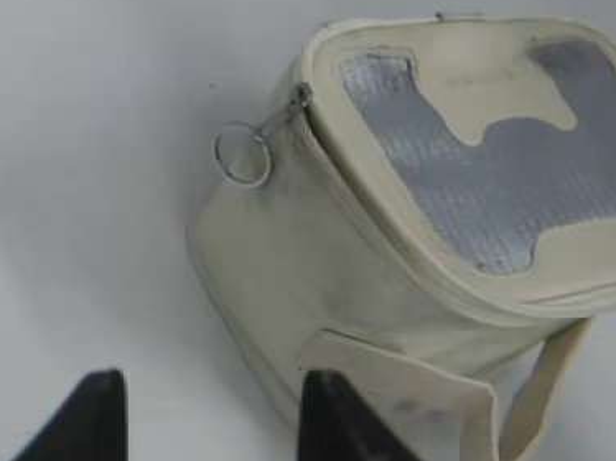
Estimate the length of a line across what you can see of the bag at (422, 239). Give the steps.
Real size ≈ 24.8 cm
Endpoints: (277, 405), (602, 35)
Size in the image = √((602 - 277)² + (405 - 35)²) = 492 px
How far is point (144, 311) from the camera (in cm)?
40.9
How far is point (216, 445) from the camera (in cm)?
38.1
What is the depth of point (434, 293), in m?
0.303
